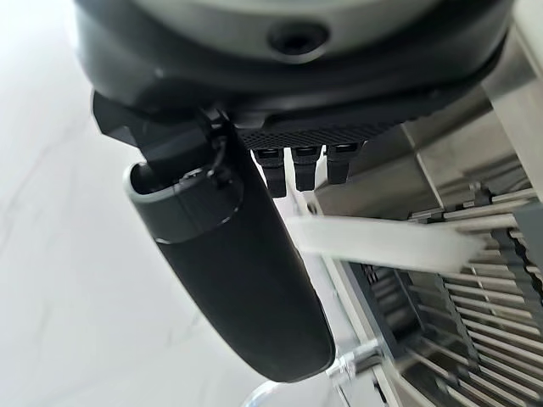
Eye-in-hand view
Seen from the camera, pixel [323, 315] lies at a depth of 7.8 cm.
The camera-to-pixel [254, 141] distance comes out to 7.7 cm.
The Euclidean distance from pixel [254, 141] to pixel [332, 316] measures 51.1 cm.
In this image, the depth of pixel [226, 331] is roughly 6.6 cm.
